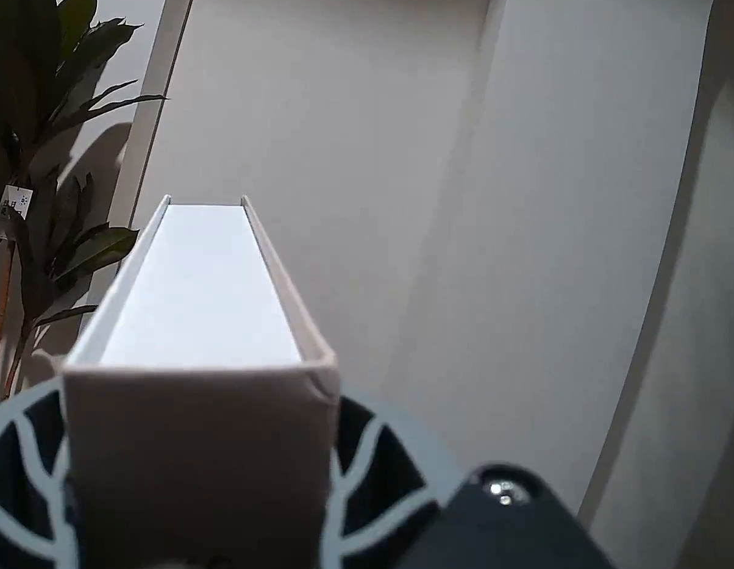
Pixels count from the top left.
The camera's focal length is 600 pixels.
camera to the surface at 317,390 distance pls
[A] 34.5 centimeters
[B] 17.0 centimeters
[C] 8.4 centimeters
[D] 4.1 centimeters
[C]
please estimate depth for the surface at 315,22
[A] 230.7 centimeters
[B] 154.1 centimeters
[B]
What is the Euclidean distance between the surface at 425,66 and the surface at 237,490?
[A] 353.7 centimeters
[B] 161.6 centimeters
[B]
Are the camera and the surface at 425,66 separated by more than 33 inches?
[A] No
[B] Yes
[B]
